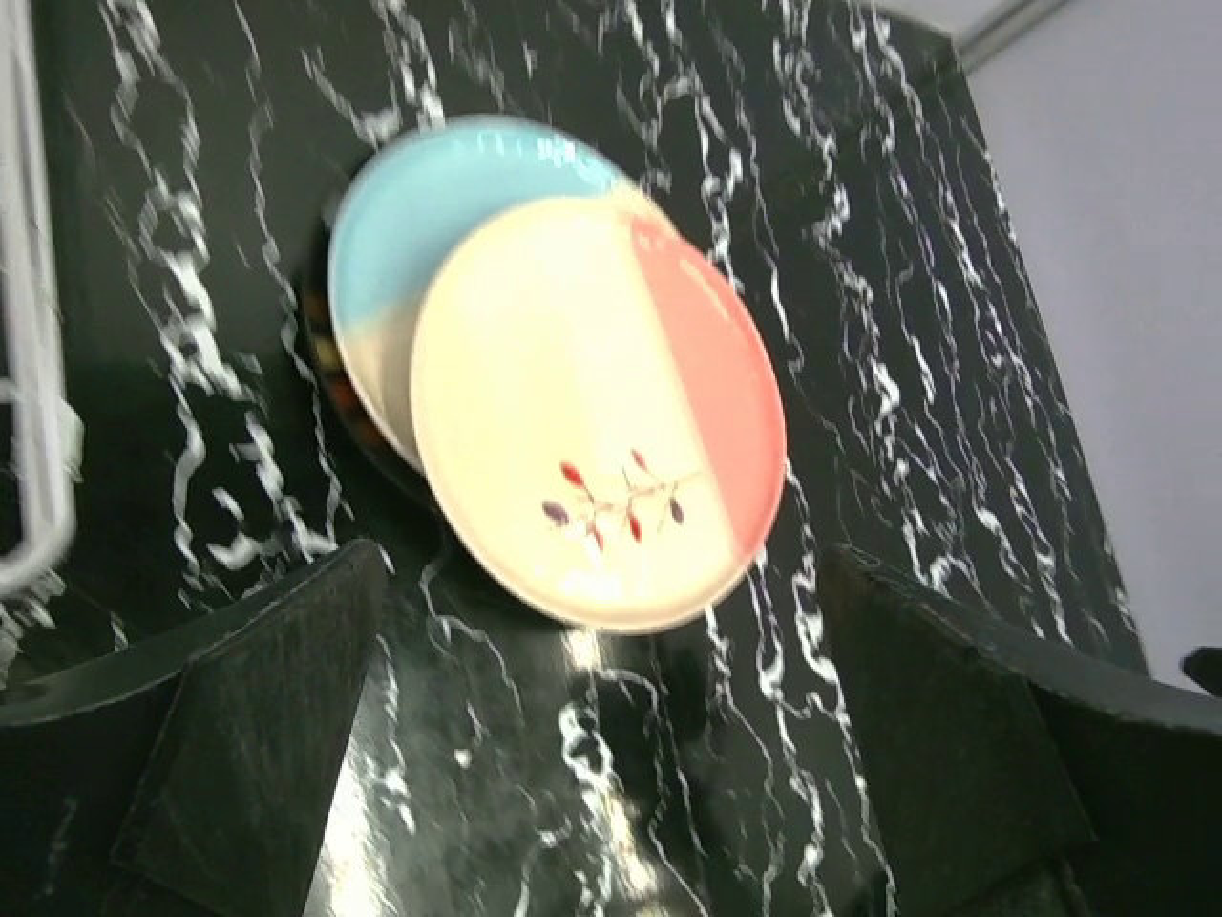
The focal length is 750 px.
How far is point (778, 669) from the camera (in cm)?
43.9
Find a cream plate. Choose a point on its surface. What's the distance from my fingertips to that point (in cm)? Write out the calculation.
Where the fingertips would meet: pixel (604, 562), depth ~ 14.9 cm
Cream plate: pixel (596, 402), depth ~ 35.9 cm
Ahead = object depth - fingertip depth = 35.9 - 14.9 = 21.0 cm
Right of the fingertips ~ -0.6 cm
Down from the fingertips ~ -5.0 cm
Distance = sqrt(ahead**2 + right**2 + down**2) = sqrt(21.0**2 + (-0.6)**2 + (-5.0)**2) = 21.6 cm
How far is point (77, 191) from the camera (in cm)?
30.3
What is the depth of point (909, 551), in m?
0.53
